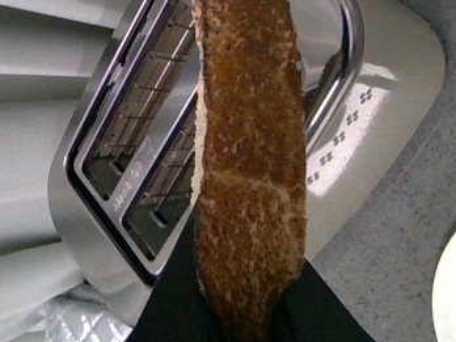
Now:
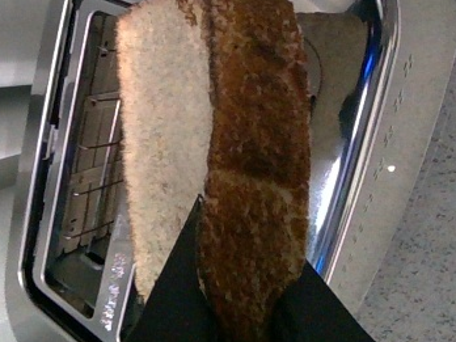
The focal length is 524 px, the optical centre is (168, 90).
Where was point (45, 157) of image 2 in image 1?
[107, 84]
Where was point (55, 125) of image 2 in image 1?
[121, 63]
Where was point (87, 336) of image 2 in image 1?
[101, 214]
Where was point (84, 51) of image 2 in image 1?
[157, 19]
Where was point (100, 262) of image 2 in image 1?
[122, 170]
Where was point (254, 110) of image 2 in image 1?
moved
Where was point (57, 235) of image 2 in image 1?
[98, 141]
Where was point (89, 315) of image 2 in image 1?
[106, 199]
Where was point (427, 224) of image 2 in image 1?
[373, 227]
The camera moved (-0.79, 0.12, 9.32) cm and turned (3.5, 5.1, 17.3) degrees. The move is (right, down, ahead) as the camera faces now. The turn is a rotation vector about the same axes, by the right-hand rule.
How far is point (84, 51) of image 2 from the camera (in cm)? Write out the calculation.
Same point in image 1: (157, 19)
Lens distortion: small
With the camera's turn undone = (157, 19) rotated by (-3.5, -5.1, -17.3) degrees = (95, 64)
Shift in y = 64 - 51 = 13 px
Pixels from centre = 64 - 90 = -26 px
Depth = (focal length × move down - pixels from centre × move ahead) / shift = (524 × 0.12 - (-26) × 9.32) / 13 = (62.88 - (-242.32)) / 13 = 305.2 / 13 = 23.5 cm
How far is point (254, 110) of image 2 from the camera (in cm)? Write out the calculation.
Same point in image 1: it moved, so can't triangulate
Estimated depth ≈ 7.5 cm
